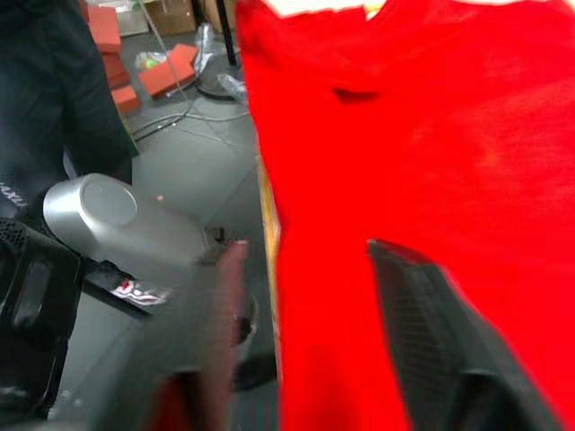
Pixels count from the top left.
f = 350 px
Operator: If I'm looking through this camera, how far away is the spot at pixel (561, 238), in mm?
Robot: 164 mm
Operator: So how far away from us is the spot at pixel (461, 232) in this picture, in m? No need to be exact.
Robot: 0.16 m
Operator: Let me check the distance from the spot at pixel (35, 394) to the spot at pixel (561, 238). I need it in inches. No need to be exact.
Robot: 13 in
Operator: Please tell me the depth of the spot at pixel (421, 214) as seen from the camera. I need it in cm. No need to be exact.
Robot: 17 cm
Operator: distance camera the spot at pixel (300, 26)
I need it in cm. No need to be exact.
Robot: 31 cm
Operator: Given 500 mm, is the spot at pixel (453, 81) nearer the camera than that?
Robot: yes
